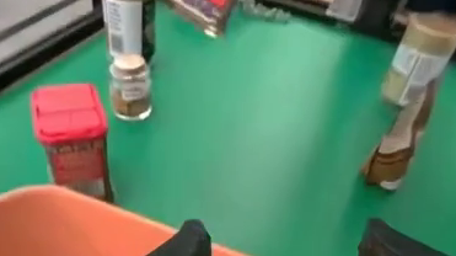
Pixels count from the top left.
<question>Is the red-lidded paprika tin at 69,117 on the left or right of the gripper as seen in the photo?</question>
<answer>left</answer>
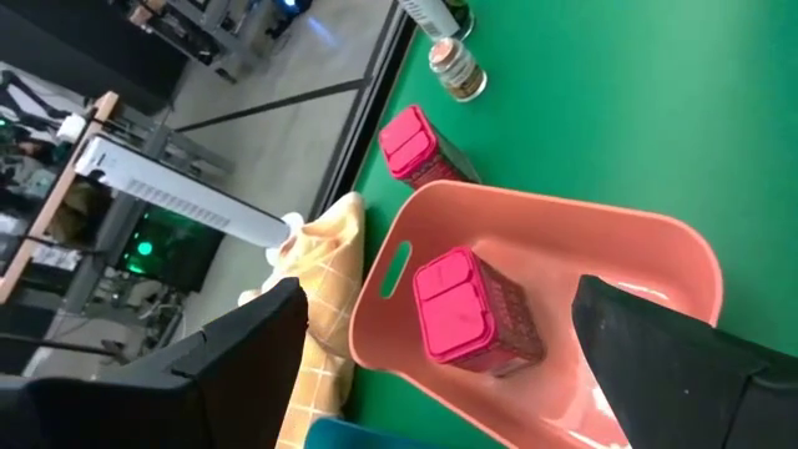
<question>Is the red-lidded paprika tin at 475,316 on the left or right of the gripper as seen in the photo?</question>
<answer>right</answer>
